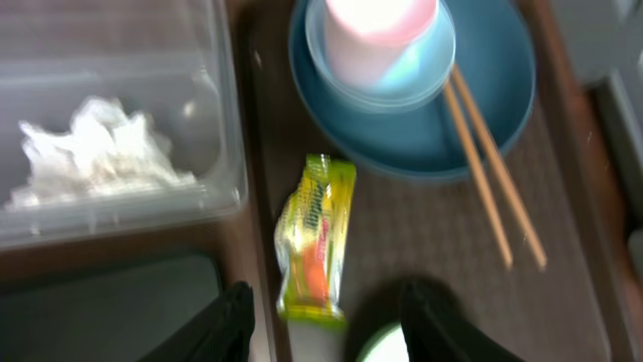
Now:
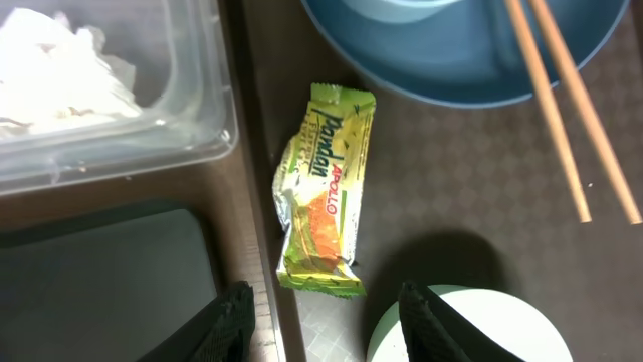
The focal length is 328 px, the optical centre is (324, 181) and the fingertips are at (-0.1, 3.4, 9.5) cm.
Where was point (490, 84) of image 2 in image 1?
[443, 159]
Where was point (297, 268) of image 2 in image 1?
[293, 304]
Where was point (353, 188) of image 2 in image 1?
[338, 239]
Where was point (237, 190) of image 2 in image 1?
[244, 242]
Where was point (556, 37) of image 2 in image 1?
[483, 127]
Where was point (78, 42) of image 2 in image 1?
[133, 123]
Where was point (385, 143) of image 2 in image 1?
[363, 204]
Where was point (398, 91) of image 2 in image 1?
[374, 163]
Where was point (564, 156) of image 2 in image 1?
[492, 214]
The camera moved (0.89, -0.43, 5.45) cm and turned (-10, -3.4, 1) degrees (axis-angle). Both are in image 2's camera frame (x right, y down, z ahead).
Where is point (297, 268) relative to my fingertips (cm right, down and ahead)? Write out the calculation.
Same point in image 1: (293, 304)
Lens distortion: small
With the camera's turn undone = (293, 304) rotated by (10, 3.4, -1) degrees = (315, 242)
Disparity in y = 242 - 268 = -26 px
Pixels from centre = 242 - 181 = 61 px
Depth = (focal length * move down - pixels from centre * move ahead) / disparity = (328 * (-0.43) - 61 * 5.45) / (-26) = (-141.04 - 332.45) / (-26) = -473.49 / (-26) = 18.2 cm
Right of the camera = (x - centre x) * depth / focal length = (297 - 324) * 18.2 / 328 = -1.5 cm
Down from the camera = (y - centre y) * depth / focal length = (268 - 181) * 18.2 / 328 = 4.8 cm
Offset = (right, down, depth) - fingertips = (-1.5, 4.8, 18.2) - (-0.1, 3.4, 9.5) = (-1.4, 1.4, 8.7) cm
Between the fingers? no
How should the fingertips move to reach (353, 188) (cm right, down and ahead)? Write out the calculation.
Same point in image 1: (338, 239)
Lens distortion: small
With the camera's turn undone = (338, 239) rotated by (10, 3.4, -1) degrees = (358, 181)
Disparity in y = 181 - 188 = -7 px, too small to triangulate
Depth: about 20.2 cm
Right of the camera = (x - centre x) * depth / focal length = (353 - 324) * 20.2 / 328 = 1.8 cm
Down from the camera = (y - centre y) * depth / focal length = (188 - 181) * 20.2 / 328 = 0.4 cm
Offset = (right, down, depth) - fingertips = (1.8, 0.4, 20.2) - (-0.1, 3.4, 9.5) = (1.9, -3.0, 10.7) cm
Between the fingers? no
